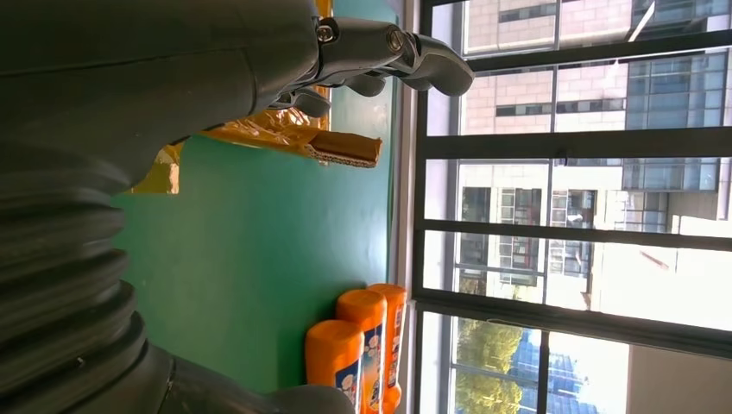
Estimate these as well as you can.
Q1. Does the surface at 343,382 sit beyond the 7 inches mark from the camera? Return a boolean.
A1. True

